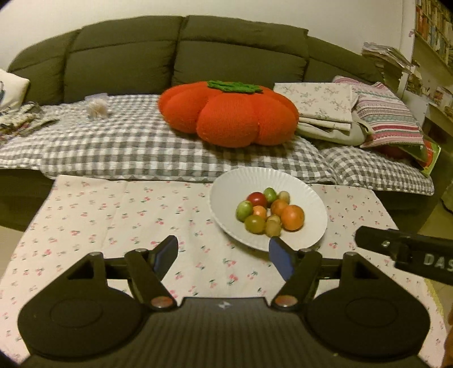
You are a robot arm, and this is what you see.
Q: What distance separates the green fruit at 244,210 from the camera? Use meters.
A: About 0.330 meters.
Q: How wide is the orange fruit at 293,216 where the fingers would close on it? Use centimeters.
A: About 3.9 centimeters.
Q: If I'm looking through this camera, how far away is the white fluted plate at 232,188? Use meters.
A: About 0.394 meters.
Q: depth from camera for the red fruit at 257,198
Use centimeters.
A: About 37.0 centimeters.
